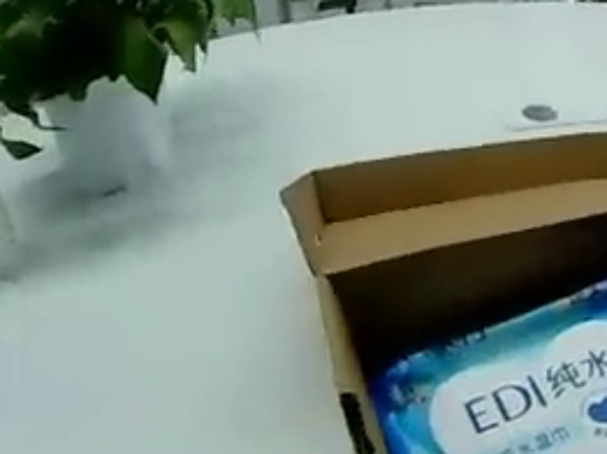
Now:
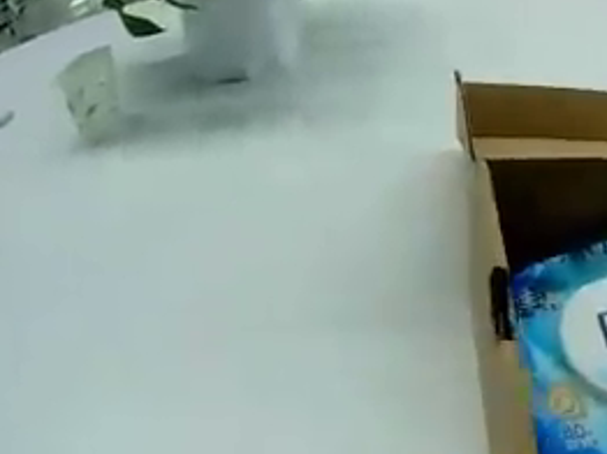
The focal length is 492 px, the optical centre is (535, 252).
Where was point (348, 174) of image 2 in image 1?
[228, 280]
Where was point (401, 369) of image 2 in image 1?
out of view
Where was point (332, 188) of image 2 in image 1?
[215, 298]
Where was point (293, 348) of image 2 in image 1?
out of view
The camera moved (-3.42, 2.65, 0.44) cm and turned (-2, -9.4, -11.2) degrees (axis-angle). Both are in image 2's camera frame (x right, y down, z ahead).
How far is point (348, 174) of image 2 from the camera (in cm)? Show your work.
Same point in image 1: (228, 280)
Lens distortion: too large to triangulate
Depth by eye ≈ 33.0 cm
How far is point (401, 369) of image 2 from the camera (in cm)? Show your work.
Same point in image 1: out of view, so can't triangulate
Depth by eye ≈ 22.6 cm
